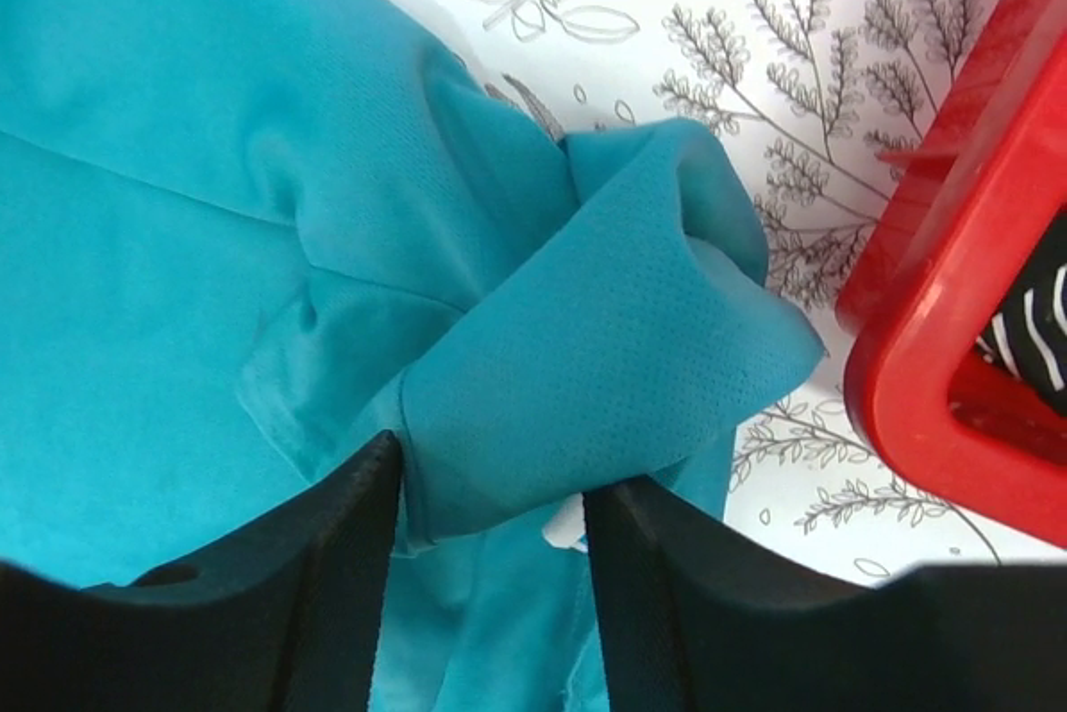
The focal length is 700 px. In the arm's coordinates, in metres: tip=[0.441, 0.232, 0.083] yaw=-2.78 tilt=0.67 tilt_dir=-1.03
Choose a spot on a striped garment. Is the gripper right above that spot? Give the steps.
Striped garment: at (1024, 335)
Going straight down, the gripper lands at: (489, 447)
Gap right in the picture ≈ 0.131 m
Gap up in the picture ≈ 0.018 m
Picture right, in the arm's axes = (cos(yaw), sin(yaw)) = (cos(-2.78), sin(-2.78)) = (-0.935, -0.354)
Picture up, in the arm's axes = (-sin(yaw), cos(yaw)) = (0.354, -0.935)
Move = gap right × picture right + gap up × picture up = 0.131 × (-0.935, -0.354) + 0.018 × (0.354, -0.935) = (-0.116, -0.063) m
New position = tip + move = (0.441, 0.232) + (-0.116, -0.063) = (0.325, 0.169) m
Distance to move = √((-0.116)² + (-0.063)²) = 0.132 m
Lined up (within 0.02 m)? 0.132 ≥ 0.02, so no
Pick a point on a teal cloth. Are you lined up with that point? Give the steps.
Teal cloth: at (238, 231)
Going straight down, the gripper lands at: (489, 447)
Gap right in the picture ≈ -0.085 m
Gap up in the picture ≈ 0.042 m
Picture right, in the arm's axes = (cos(yaw), sin(yaw)) = (cos(-2.78), sin(-2.78)) = (-0.935, -0.354)
Picture up, in the arm's axes = (-sin(yaw), cos(yaw)) = (0.354, -0.935)
Move = gap right × picture right + gap up × picture up = -0.085 × (-0.935, -0.354) + 0.042 × (0.354, -0.935) = (0.094, -0.009) m
New position = tip + move = (0.441, 0.232) + (0.094, -0.009) = (0.535, 0.223) m
Distance to move = √(0.094² + (-0.009)²) = 0.094 m
Lined up (within 0.02 m)? 0.094 ≥ 0.02, so no
